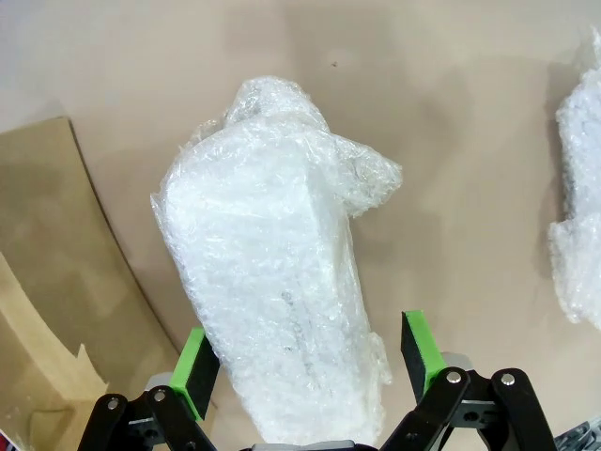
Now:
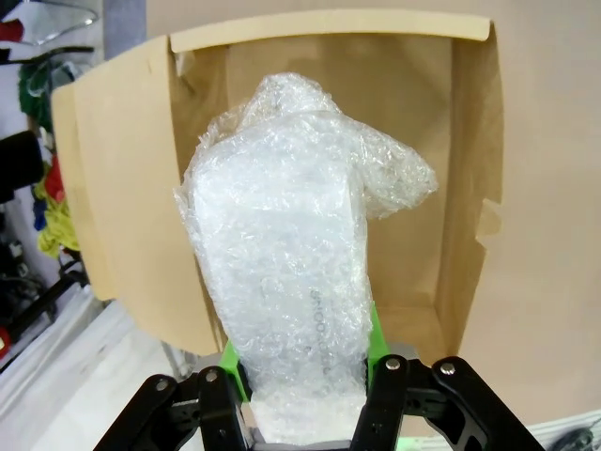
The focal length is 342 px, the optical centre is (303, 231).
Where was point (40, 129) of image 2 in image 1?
out of view
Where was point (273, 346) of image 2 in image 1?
moved
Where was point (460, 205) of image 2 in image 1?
[125, 324]
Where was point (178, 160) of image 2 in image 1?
out of view
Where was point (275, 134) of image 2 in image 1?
moved
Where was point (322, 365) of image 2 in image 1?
moved
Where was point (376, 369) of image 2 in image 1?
on the gripper
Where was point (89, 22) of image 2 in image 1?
out of view
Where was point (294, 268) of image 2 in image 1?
moved
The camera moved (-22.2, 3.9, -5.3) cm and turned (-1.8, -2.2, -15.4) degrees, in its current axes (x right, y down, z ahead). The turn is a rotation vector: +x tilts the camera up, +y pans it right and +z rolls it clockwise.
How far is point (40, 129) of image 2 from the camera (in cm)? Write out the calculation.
In image 1: out of view, so can't triangulate
Estimated depth ≈ 108.4 cm
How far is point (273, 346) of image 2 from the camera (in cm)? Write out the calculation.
In image 1: it moved, so can't triangulate
Estimated depth ≈ 11.0 cm
